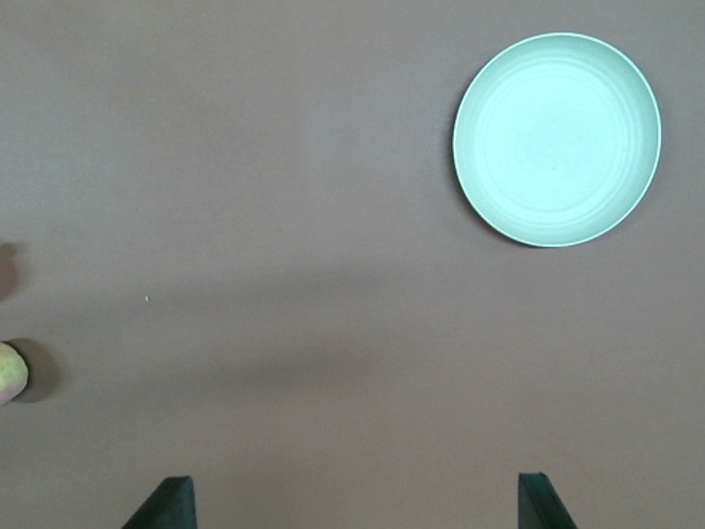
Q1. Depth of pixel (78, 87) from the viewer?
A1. 64.1cm

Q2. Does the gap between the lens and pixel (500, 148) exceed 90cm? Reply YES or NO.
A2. NO

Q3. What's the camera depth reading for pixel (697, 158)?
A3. 59.2cm

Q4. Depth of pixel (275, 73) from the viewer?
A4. 62.1cm

